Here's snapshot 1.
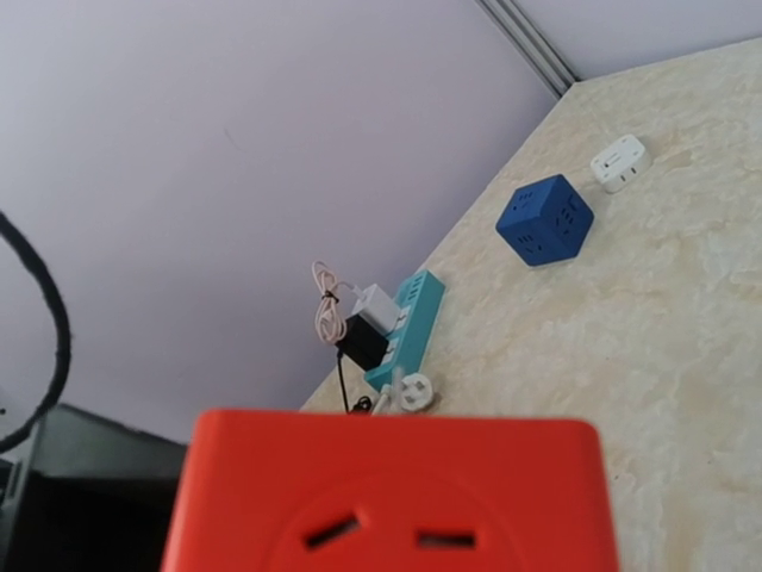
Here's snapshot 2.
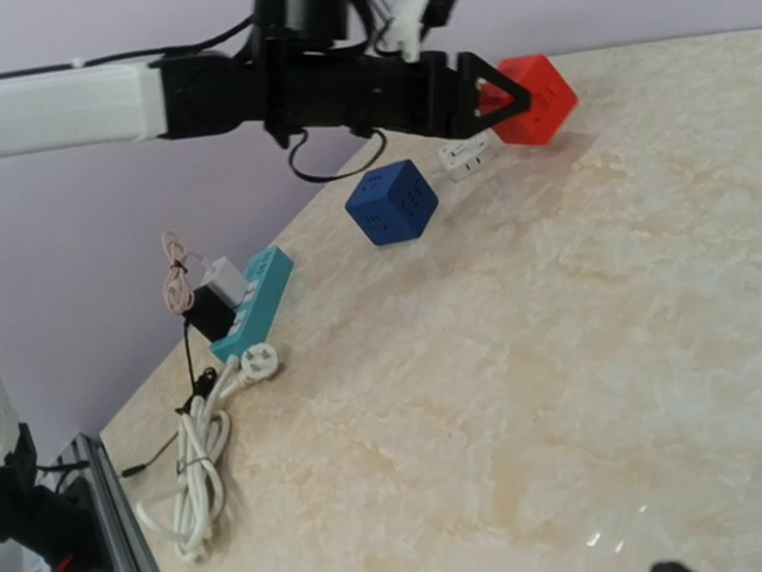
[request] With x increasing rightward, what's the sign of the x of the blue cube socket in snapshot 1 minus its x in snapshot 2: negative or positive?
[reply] positive
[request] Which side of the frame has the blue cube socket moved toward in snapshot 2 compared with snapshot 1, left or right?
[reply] left
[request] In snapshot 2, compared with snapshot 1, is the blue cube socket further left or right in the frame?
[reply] left
